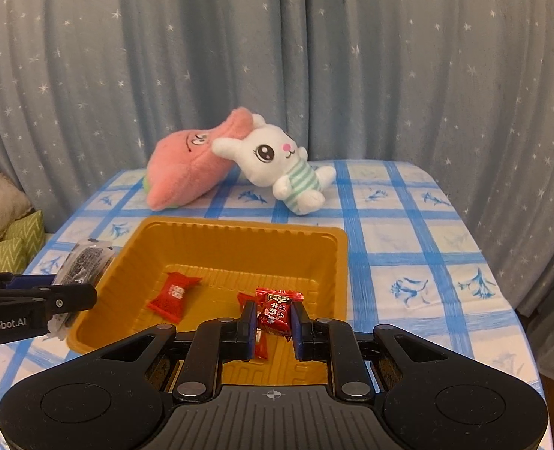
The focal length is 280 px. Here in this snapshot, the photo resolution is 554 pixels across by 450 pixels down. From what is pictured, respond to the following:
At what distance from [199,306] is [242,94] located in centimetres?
45.8

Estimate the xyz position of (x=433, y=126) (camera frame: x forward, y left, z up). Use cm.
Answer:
(61.2, -40.3, 26.0)

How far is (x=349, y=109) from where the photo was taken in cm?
57.8

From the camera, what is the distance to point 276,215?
47.4 centimetres

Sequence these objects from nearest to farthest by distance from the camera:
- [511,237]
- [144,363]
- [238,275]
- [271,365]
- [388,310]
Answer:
[144,363], [271,365], [388,310], [238,275], [511,237]

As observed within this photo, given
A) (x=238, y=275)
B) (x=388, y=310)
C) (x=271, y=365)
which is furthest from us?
(x=238, y=275)

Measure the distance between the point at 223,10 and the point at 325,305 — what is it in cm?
68.3

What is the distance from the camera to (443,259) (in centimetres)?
35.7

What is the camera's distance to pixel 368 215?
45.5cm

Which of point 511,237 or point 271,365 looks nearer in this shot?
point 271,365

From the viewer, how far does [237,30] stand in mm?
473

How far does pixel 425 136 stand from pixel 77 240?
0.843m

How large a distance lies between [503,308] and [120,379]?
415 millimetres

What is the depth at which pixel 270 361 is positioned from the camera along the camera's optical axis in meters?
0.266

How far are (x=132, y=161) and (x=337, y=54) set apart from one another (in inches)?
24.33

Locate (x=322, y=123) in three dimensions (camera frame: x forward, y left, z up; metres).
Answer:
(0.628, -0.106, 0.240)

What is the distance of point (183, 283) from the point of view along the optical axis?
0.325 metres

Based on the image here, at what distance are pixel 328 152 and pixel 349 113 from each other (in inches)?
4.49

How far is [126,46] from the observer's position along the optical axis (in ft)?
1.726

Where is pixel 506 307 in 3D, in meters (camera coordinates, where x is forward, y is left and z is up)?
(0.273, -0.313, -0.106)

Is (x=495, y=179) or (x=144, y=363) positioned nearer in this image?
(x=144, y=363)

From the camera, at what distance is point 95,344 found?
0.242m

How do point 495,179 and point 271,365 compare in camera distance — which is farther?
point 495,179
